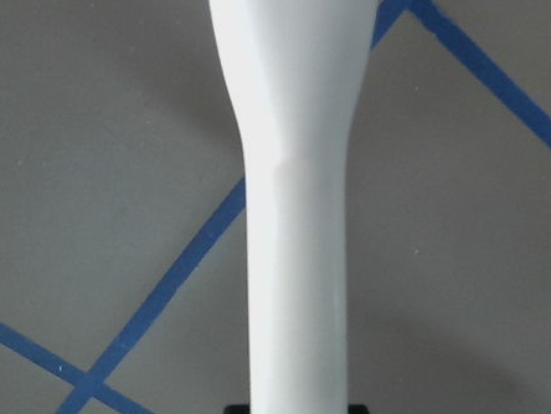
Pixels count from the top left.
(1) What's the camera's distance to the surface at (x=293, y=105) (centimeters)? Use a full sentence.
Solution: The distance from the camera to the surface at (x=293, y=105) is 11.7cm.
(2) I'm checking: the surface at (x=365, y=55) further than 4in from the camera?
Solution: Yep
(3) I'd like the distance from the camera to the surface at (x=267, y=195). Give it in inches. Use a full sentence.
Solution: The camera sees the surface at (x=267, y=195) at a depth of 4.7in.
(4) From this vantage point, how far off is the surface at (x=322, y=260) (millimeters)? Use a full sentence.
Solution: From where the picture was taken, the surface at (x=322, y=260) is about 120mm away.
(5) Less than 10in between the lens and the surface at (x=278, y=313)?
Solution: Yep
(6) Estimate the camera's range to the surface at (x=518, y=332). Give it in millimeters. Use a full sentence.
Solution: From where the picture was taken, the surface at (x=518, y=332) is about 306mm away.
